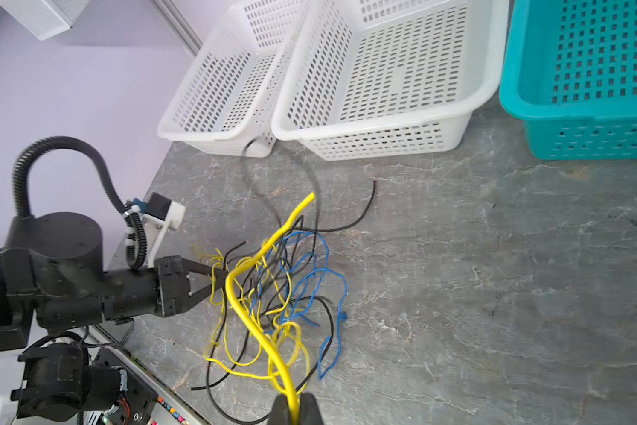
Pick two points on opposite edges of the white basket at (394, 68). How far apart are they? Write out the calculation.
Actual size ≈ 27.0 cm
Edges: (284, 80), (499, 80)
Size in the image = 499 − 284 = 215 px
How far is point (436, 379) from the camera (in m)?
0.289
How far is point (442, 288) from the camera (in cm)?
31.7
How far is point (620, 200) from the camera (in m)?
0.271
